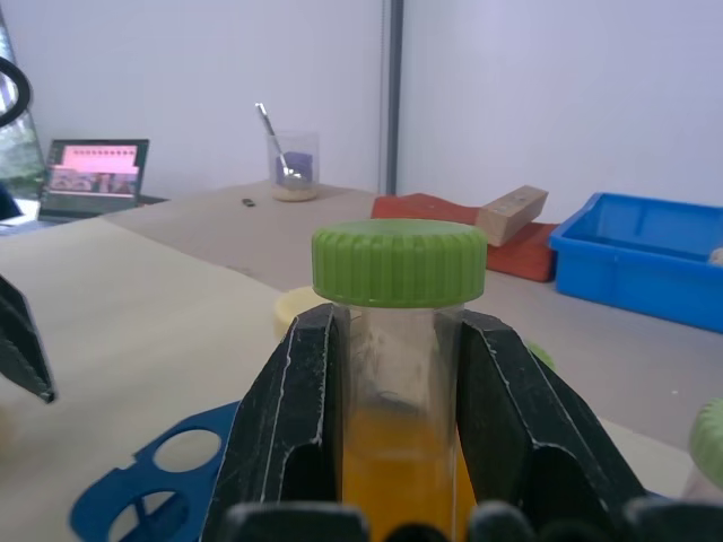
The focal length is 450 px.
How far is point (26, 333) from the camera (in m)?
0.139
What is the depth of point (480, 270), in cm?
7.7
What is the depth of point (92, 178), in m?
1.151
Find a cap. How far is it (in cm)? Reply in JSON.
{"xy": [395, 262], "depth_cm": 7.1}
